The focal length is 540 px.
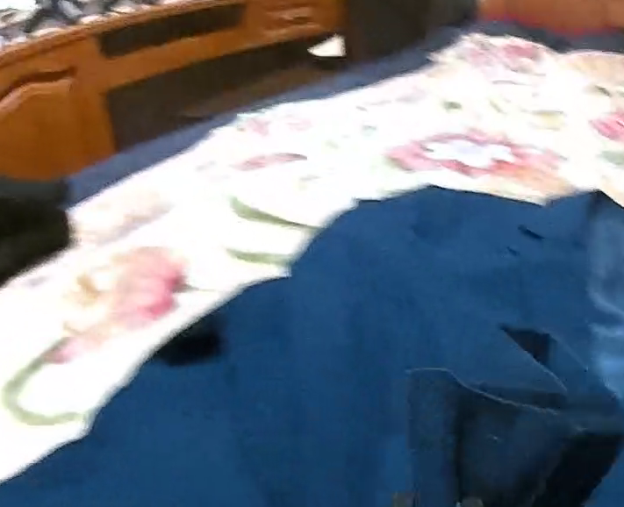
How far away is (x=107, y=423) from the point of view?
26.5cm

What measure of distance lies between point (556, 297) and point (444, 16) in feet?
4.909

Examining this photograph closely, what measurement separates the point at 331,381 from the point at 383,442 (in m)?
0.038

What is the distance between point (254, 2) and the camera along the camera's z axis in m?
1.543

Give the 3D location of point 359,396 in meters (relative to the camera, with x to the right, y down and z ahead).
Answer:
(0.020, 0.062, 0.228)

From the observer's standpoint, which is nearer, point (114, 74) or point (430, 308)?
point (430, 308)

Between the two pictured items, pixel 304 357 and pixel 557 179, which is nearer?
pixel 304 357

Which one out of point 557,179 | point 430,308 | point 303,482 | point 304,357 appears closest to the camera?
point 303,482

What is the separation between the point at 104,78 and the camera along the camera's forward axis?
4.019ft

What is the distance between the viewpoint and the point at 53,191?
1.648ft

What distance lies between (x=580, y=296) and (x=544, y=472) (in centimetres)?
22.6

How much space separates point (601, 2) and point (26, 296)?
5.647ft

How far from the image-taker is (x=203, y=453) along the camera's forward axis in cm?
24.1

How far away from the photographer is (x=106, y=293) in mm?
422

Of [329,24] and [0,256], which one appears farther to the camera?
[329,24]

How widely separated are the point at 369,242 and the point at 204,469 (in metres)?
0.182

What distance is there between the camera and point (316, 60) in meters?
1.660

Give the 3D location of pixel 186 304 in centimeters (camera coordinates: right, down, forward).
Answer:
(-9.1, 3.4, 38.4)

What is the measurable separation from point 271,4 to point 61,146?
80.0cm

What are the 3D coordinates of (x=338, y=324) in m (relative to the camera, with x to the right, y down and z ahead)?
(0.013, 0.035, 0.265)

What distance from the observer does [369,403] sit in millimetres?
224

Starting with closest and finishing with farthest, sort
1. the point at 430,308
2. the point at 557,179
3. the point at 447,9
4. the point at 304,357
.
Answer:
the point at 304,357 < the point at 430,308 < the point at 557,179 < the point at 447,9

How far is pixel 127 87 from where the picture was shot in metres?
1.310
